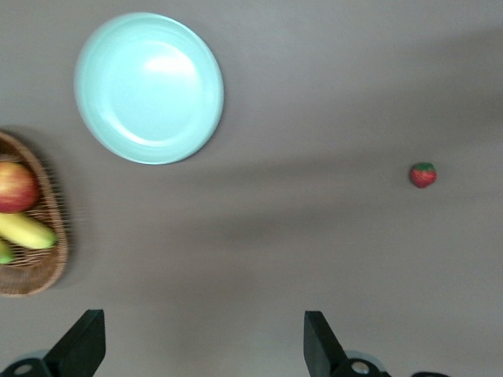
Input: The strawberry — depth? Tell me briefly.
Output: The depth at the strawberry is 47.0 centimetres.
Input: Confirm or deny: the plate at (x=149, y=87) is wider than 9 centimetres. Reply YES or NO.
Output: YES
